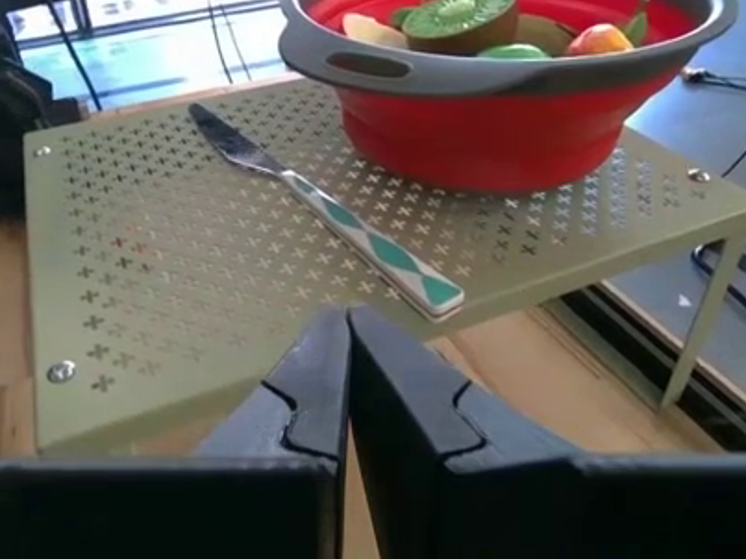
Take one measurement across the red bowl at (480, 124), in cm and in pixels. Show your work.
Real size ≈ 14.5 cm
Edge pixels: (293, 67), (680, 67)
Size in pixels = 680 - 293 = 387 px
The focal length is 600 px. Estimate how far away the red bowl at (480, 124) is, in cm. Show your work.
Distance = focal length × real size / size in pixels = 600 × 14.5 / 387 = 22.5 cm
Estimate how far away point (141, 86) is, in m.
2.886
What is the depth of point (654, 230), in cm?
25.8
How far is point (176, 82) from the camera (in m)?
2.905
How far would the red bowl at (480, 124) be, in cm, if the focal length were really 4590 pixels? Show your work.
Distance = focal length × real size / size in pixels = 4590 × 14.5 / 387 = 172.0 cm
